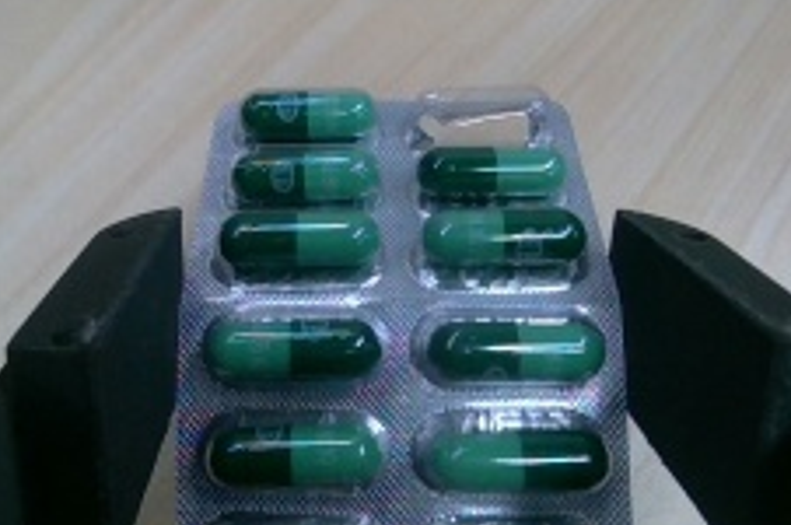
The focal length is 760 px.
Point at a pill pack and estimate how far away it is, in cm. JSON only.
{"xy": [404, 453], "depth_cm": 8.3}
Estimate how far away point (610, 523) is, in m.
0.080
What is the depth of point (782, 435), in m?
0.068
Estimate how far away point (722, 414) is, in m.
0.074
